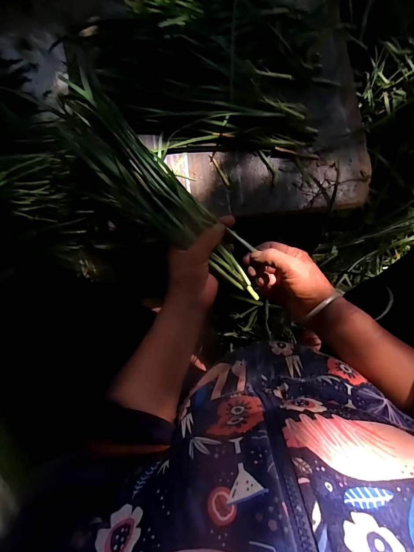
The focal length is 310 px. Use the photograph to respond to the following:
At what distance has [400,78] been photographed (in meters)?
0.601

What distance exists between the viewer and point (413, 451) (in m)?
0.171

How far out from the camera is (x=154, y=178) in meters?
0.407

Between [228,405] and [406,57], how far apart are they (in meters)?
0.689

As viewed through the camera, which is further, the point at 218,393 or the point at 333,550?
the point at 218,393

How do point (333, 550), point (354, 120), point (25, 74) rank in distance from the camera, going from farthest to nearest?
1. point (25, 74)
2. point (354, 120)
3. point (333, 550)

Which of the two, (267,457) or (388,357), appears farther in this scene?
(388,357)

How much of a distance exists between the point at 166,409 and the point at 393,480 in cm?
22.5

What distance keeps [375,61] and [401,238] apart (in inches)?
14.00

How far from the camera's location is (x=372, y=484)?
0.166 m

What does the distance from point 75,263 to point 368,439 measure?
69.5 centimetres

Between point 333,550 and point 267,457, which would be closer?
point 333,550

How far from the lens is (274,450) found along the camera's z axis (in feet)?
0.604

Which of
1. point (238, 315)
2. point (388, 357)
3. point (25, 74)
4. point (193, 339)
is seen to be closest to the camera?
point (388, 357)

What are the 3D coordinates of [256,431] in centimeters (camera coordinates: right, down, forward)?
(3.1, 9.9, 20.0)

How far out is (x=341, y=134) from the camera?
488mm

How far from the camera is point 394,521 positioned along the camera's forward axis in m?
0.154

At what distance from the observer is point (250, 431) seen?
20.1 centimetres

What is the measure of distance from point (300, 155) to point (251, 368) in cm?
32.9

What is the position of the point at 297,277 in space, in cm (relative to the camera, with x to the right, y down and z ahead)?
(10.4, 0.1, 35.8)

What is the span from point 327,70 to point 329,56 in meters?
0.024

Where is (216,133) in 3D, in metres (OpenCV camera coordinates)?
(0.014, -0.218, 0.478)

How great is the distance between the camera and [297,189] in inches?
18.65
